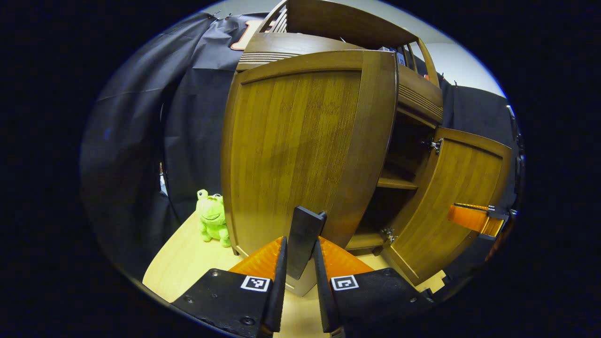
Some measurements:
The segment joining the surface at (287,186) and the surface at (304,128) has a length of 0.058 meters.
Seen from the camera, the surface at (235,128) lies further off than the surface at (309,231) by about 0.043 meters.
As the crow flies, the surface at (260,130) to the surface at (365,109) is 0.098 meters.
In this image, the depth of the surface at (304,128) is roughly 0.113 meters.
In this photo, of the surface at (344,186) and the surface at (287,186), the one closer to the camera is the surface at (344,186).
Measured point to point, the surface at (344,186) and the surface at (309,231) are 0.050 meters apart.
